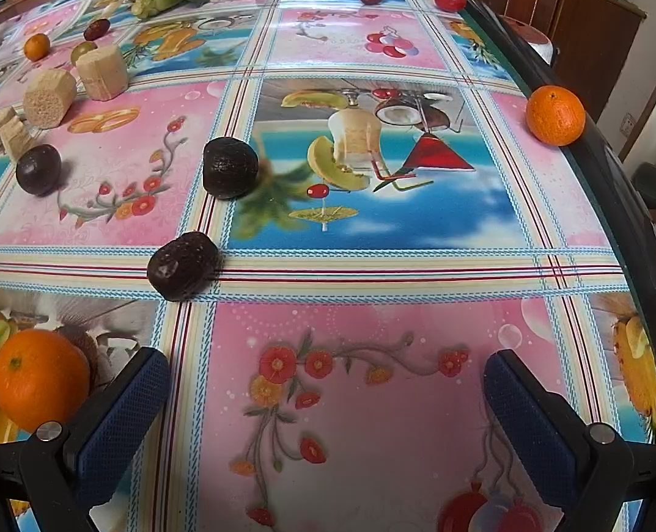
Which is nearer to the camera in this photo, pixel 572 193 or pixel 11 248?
pixel 11 248

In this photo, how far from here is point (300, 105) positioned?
191 millimetres

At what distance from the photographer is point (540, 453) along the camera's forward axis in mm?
70

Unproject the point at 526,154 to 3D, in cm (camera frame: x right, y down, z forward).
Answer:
(10.6, -5.8, 17.4)

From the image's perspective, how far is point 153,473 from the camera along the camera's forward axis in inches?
3.64

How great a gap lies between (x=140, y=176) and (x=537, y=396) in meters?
0.180

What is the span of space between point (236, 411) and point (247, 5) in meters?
0.357

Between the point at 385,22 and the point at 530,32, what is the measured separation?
95.8 centimetres

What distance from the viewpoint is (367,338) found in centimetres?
12.0

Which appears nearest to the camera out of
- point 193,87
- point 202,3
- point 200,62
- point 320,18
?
point 193,87

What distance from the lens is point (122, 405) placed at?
0.256 feet

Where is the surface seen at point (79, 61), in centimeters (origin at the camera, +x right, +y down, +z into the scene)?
(-16.0, -12.9, 17.5)

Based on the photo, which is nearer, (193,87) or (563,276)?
(563,276)

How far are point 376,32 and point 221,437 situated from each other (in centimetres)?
28.8

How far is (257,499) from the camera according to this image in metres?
0.091

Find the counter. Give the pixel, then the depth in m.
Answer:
(357, 276), 0.133 m

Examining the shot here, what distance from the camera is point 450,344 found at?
0.390 feet

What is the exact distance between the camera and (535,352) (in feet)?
0.380
